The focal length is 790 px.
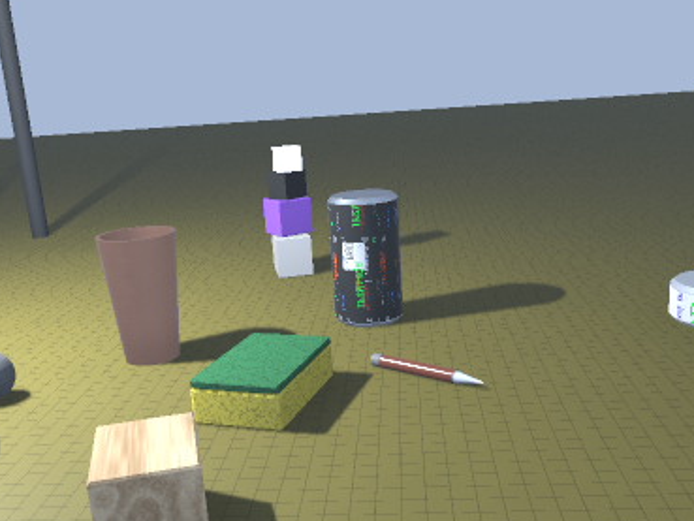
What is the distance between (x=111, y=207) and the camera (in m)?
1.643

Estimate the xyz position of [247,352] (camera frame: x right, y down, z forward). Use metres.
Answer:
(-0.076, 0.070, 0.597)

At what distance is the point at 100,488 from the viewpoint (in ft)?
1.230

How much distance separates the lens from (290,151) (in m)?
0.938

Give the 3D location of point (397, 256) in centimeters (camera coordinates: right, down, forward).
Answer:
(4.8, -0.3, 74.8)

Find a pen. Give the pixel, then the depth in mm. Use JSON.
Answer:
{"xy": [422, 369], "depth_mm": 609}

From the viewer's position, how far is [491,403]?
558mm

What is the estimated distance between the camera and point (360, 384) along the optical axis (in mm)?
608

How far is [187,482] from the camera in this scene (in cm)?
38.5

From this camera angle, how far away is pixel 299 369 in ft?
1.841

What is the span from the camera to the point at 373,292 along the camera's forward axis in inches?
28.98
